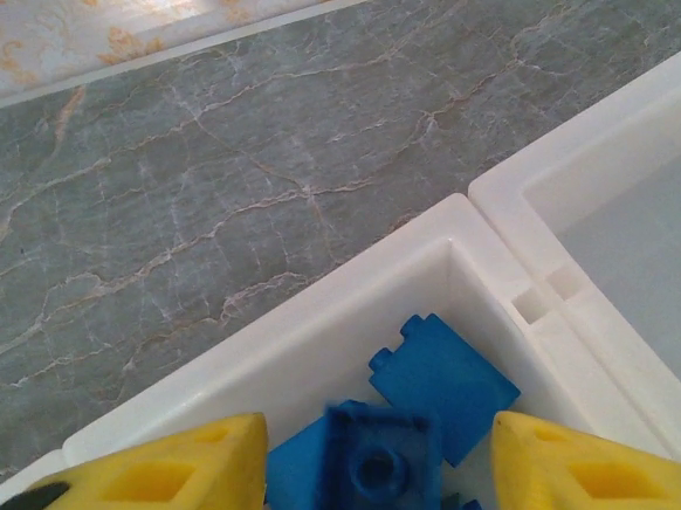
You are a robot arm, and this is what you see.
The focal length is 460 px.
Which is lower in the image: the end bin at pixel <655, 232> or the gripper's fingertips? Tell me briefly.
The gripper's fingertips are lower in the image.
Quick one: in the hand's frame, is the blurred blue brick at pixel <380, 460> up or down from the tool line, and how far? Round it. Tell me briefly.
Just 3 cm down.
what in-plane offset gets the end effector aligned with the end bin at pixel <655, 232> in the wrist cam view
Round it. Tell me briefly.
Adjust 11 cm to the right and 0 cm up.
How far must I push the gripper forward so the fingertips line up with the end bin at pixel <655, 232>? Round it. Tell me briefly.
10 cm more.
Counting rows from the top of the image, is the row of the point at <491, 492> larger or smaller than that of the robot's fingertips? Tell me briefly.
The row number is larger for the point at <491, 492>.
